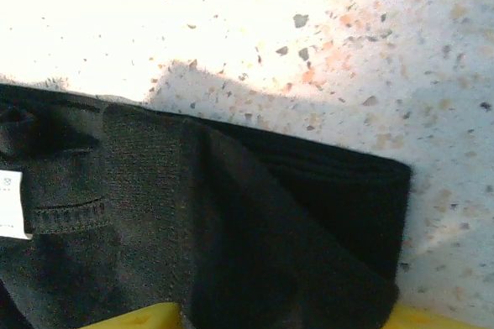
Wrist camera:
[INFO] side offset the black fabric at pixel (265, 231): Left: 0.3 centimeters
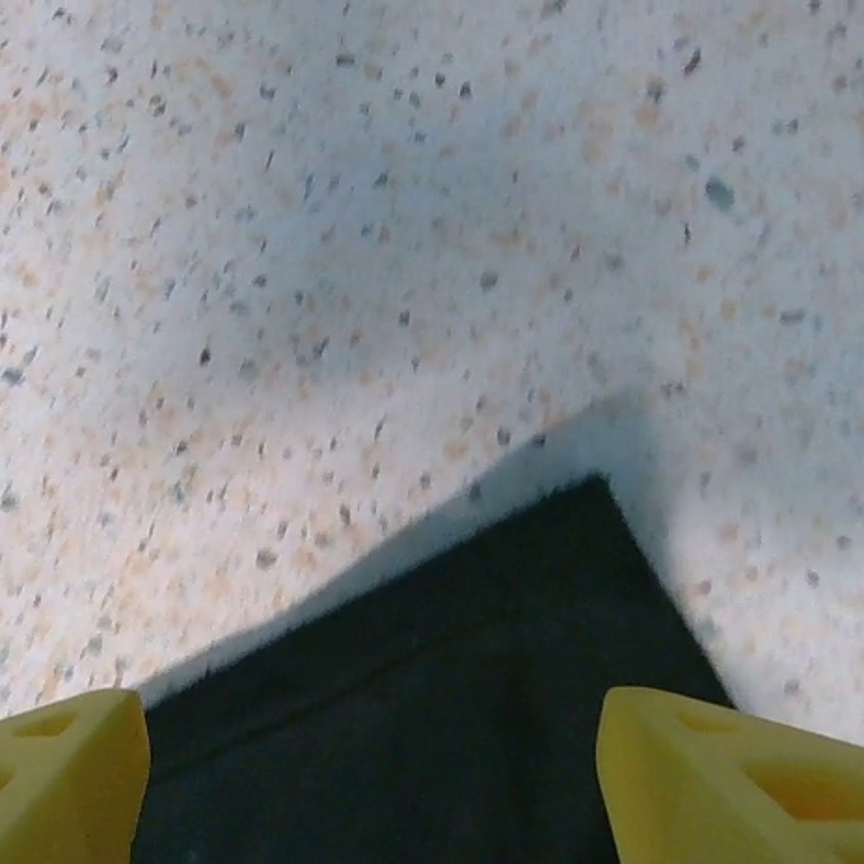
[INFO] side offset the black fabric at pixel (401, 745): Right: 0.6 centimeters
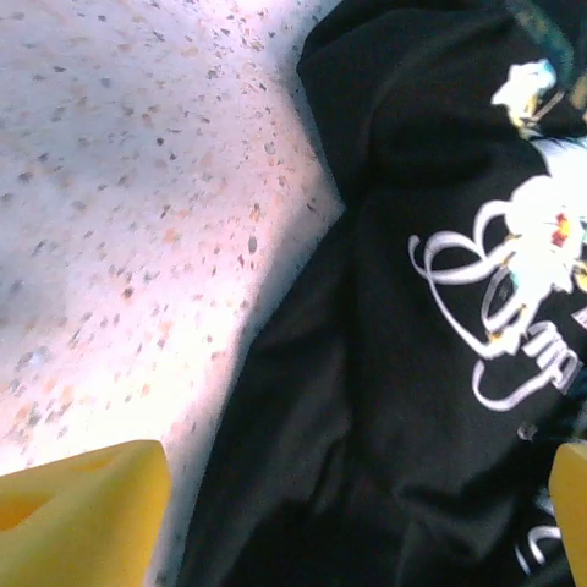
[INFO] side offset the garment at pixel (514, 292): Right: 5.1 centimeters
